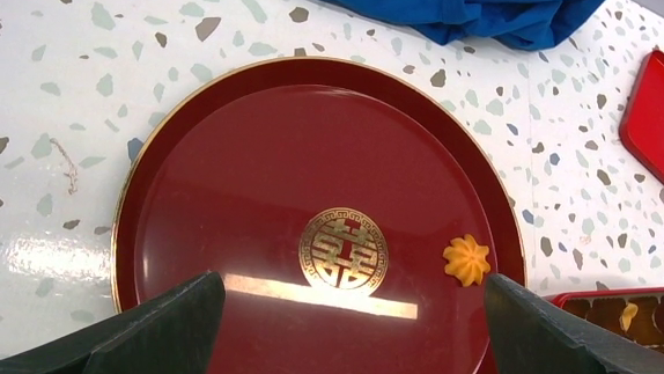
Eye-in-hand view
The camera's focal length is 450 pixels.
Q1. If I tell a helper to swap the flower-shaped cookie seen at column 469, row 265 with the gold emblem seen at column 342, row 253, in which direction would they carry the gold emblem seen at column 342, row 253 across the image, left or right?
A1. right

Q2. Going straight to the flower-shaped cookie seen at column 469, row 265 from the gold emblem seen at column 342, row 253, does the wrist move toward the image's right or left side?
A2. right

